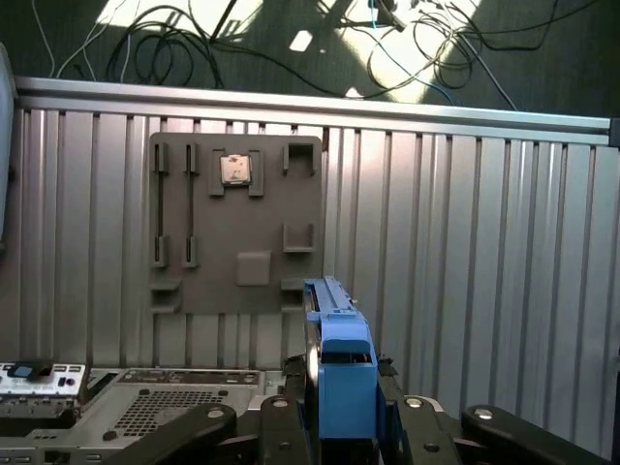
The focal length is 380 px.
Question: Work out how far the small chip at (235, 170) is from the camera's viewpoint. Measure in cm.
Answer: 45.1 cm

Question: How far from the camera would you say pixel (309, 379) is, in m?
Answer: 0.140 m

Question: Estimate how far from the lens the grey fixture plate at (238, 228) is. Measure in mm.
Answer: 465 mm

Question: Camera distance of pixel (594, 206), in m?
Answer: 0.507 m

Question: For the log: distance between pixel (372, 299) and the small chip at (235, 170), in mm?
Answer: 233 mm

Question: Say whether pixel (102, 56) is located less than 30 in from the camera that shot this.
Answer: nope

